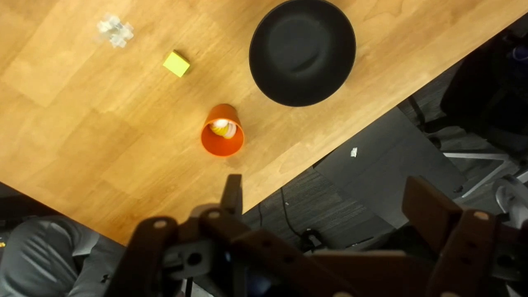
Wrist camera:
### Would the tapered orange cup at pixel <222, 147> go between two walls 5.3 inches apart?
yes

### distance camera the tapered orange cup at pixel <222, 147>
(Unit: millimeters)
560 millimeters

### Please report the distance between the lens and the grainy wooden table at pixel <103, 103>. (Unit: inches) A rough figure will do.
22 inches

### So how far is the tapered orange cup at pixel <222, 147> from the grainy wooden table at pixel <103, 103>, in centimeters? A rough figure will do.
23 centimeters

